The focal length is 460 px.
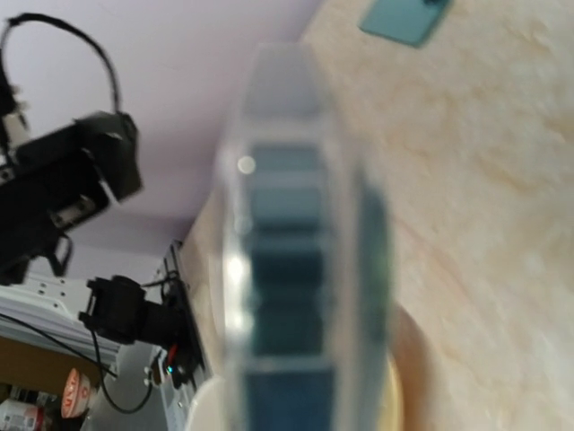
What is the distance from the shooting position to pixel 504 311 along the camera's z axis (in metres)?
0.279

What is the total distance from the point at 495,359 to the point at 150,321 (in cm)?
49.2

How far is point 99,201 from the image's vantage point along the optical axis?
318mm

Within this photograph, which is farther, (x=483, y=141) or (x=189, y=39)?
(x=189, y=39)

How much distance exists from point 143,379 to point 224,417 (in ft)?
1.526

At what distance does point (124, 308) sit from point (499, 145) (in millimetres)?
502

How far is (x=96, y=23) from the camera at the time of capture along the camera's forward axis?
2.145 feet

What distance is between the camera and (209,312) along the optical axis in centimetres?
63.4

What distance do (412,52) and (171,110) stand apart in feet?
1.440

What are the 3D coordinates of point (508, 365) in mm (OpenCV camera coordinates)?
(141, 94, 262)

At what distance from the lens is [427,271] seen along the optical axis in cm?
34.7

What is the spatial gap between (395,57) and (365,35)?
0.294 feet

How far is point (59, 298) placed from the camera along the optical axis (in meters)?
0.570

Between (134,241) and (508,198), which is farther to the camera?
(134,241)

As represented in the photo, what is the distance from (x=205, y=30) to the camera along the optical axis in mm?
717

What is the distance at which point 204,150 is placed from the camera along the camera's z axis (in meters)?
0.807

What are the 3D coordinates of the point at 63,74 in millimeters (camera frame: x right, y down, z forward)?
(-349, -224, 669)

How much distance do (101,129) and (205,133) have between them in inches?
20.61

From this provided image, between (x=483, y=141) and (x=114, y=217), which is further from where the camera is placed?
(x=114, y=217)

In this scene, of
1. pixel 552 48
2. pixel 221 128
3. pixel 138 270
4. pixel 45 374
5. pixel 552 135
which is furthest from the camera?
pixel 45 374

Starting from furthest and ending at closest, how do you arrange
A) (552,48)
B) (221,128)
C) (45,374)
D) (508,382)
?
(45,374) > (221,128) > (552,48) > (508,382)

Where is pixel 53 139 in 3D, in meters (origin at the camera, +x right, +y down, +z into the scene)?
(-0.156, -0.052, 0.290)

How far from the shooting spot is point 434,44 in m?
0.438
